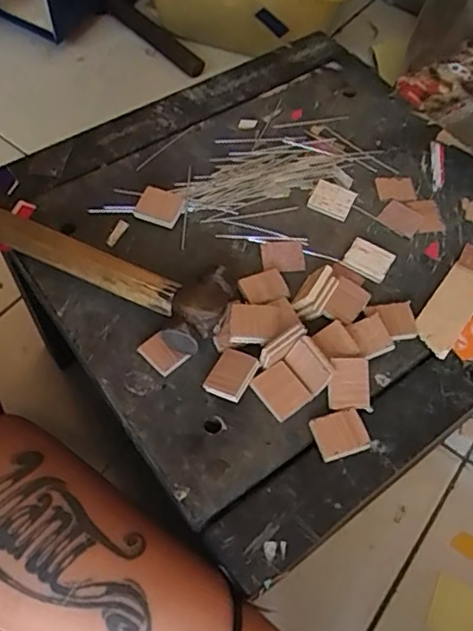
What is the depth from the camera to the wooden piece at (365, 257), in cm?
32.0
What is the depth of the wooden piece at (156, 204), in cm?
32.7
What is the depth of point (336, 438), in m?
0.263
